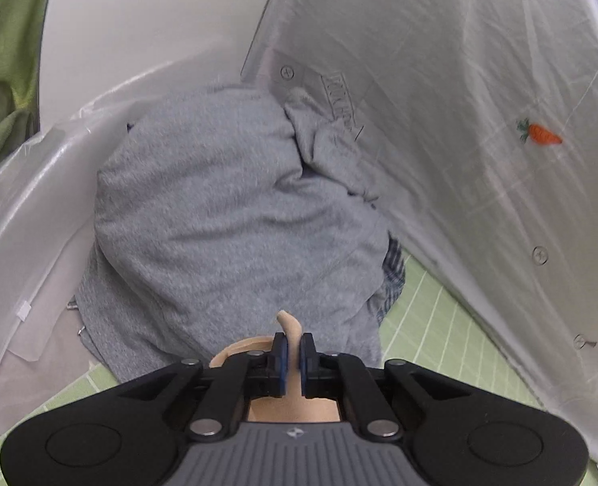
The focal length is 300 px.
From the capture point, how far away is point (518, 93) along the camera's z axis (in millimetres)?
286

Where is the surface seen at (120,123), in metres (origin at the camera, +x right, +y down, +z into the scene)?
(-0.181, -0.127, 0.251)

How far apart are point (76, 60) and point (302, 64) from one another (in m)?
0.37

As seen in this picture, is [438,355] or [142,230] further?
[438,355]

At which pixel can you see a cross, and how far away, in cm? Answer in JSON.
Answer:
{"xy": [539, 255], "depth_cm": 34.6}

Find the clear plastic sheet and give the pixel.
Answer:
(435, 146)

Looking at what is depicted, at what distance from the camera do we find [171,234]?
0.20 meters

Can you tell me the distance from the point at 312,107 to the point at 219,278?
0.24 m

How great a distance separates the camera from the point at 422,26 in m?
0.33

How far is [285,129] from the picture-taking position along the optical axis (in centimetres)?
29.5

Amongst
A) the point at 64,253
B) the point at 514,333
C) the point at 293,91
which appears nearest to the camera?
the point at 64,253

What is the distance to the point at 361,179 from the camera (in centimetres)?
34.3

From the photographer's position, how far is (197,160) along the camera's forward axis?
222 mm

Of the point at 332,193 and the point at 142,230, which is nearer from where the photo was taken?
the point at 142,230

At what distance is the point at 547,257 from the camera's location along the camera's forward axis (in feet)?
1.11

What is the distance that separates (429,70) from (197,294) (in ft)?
1.40

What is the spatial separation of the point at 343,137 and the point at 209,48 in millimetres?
257

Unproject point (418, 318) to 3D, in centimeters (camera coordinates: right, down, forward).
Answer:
(16.3, 10.0, 37.4)

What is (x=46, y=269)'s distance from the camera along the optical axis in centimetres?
19.8
